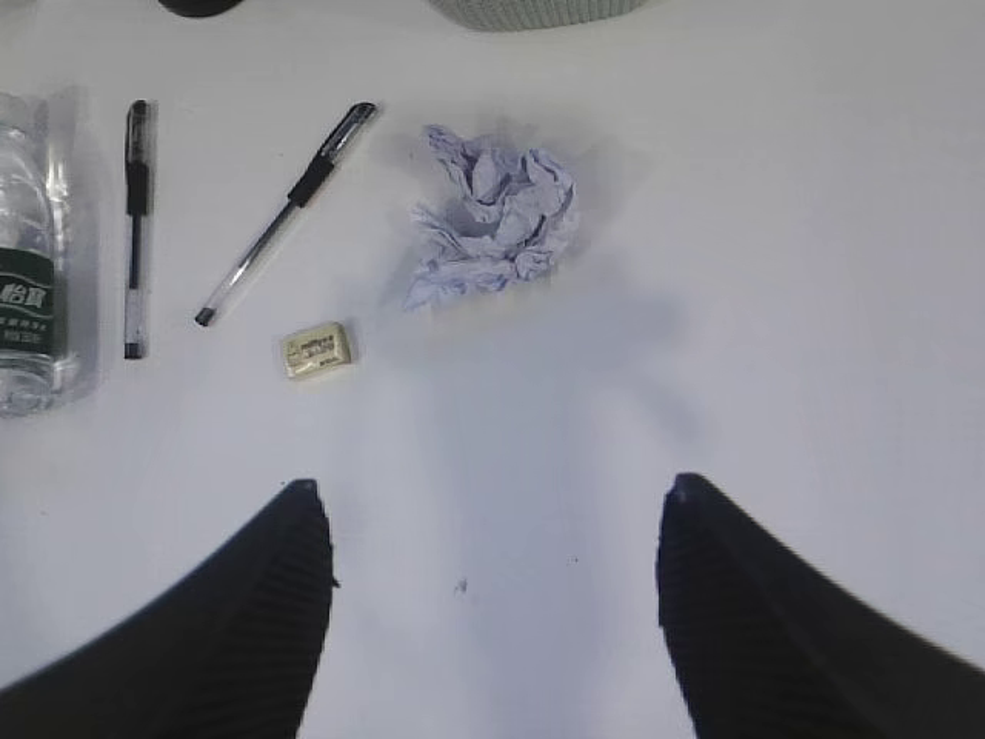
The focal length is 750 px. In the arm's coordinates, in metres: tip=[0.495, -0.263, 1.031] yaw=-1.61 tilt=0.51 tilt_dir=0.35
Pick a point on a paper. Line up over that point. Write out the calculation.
Paper: at (493, 216)
Spot straight below the gripper: (588, 414)
Error right in the image ≈ -0.044 m
Error up in the image ≈ 0.097 m
Image right, in the arm's axes = (cos(yaw), sin(yaw)) = (cos(-1.61), sin(-1.61)) = (-0.039, -0.999)
Image up, in the arm's axes = (-sin(yaw), cos(yaw)) = (0.999, -0.039)
Move = error right * image right + error up * image up = -0.044 * (-0.039, -0.999) + 0.097 * (0.999, -0.039) = (0.099, 0.040) m
Goal = tip + move = (0.495, -0.263) + (0.099, 0.040) = (0.594, -0.223) m
Distance to move = sqrt(0.099^2 + 0.040^2) = 0.107 m
Already lined up (within 0.02 m)? 0.107 >= 0.02, so no
